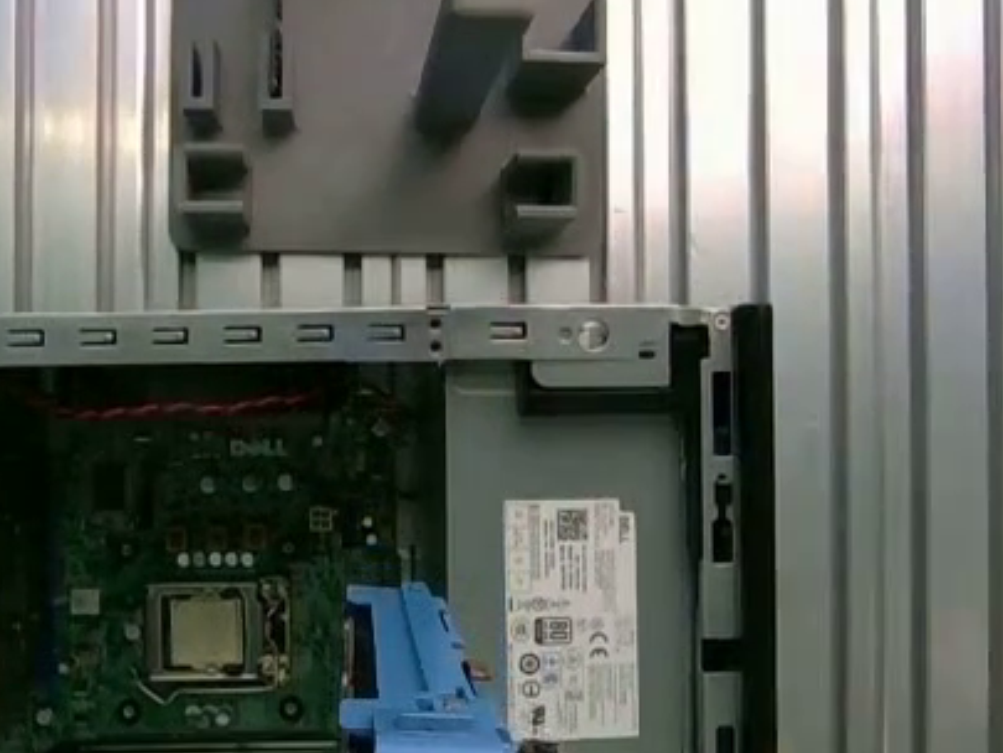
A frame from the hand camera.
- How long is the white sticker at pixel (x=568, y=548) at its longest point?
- 0.077 m
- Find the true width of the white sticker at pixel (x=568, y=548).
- 0.042 m
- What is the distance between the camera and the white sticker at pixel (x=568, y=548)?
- 0.317 m
